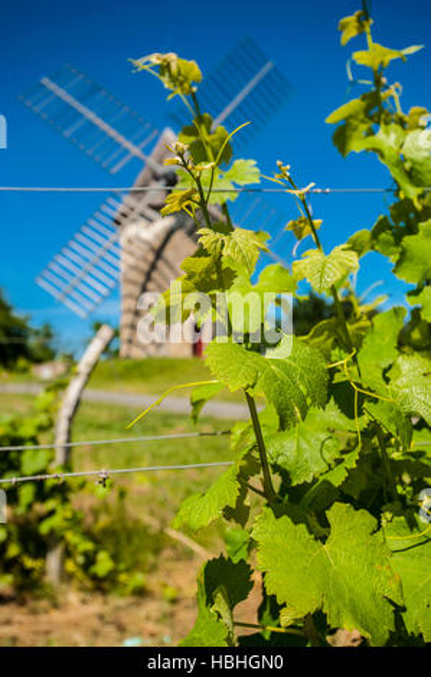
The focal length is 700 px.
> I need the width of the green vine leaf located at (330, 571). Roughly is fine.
Around 14 centimetres
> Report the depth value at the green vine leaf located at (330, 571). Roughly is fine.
Around 58 centimetres
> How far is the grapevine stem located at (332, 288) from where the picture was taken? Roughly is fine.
Around 66 centimetres
